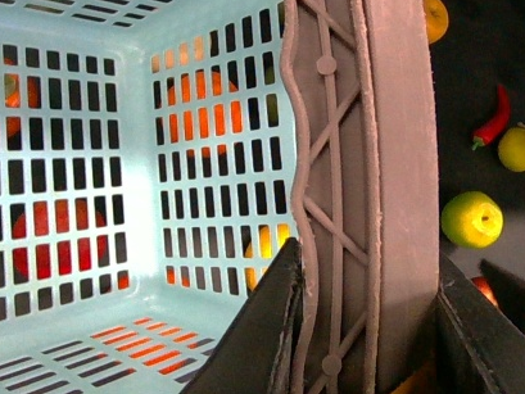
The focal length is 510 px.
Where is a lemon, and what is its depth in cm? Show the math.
Position in the image: (471, 216)
Edge pixels: (471, 191), (471, 247)
Size in pixels = 247 − 191 = 56 px
Actual size ≈ 7.7 cm
Depth = focal length × actual size ÷ size in pixels = 510 × 7.7 ÷ 56 = 70.1 cm
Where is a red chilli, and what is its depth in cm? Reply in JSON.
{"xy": [490, 130], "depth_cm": 83.2}
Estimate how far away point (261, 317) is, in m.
0.074
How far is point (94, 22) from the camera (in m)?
0.341
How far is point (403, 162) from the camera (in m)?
0.081
